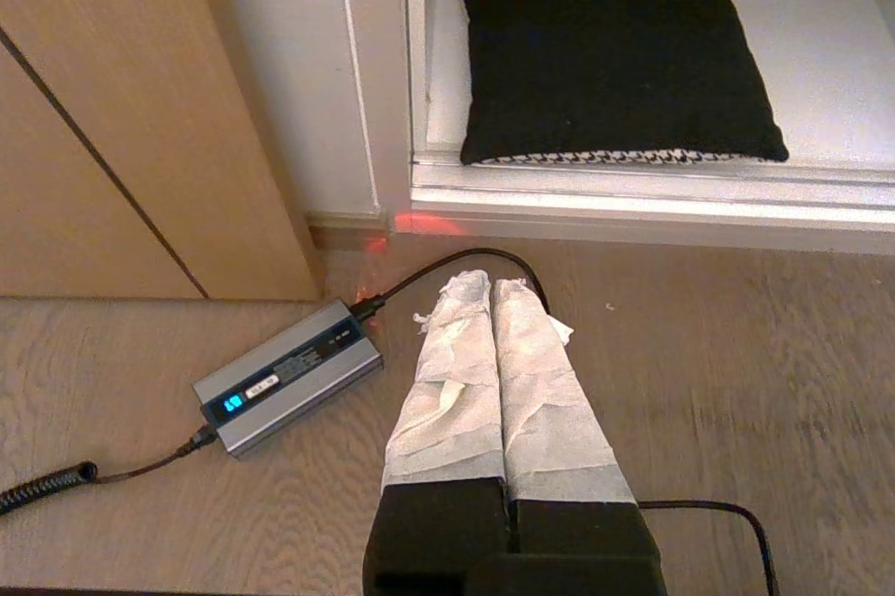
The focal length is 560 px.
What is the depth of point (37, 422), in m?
0.737
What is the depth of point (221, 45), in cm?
41.1
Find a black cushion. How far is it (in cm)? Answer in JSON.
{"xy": [620, 76], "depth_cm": 78.6}
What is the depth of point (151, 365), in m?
0.770
